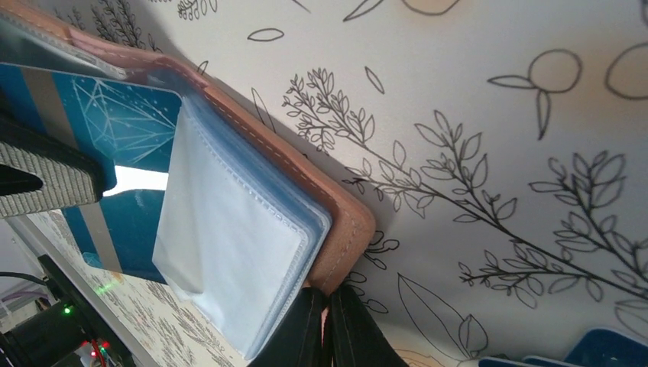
### Would the tool's pointing direction hit within 40 mm of the blue card located at 111,118?
Nope

### The blue card located at 111,118 — how far ahead of the fingertips along the approach axis?
Roughly 24 mm

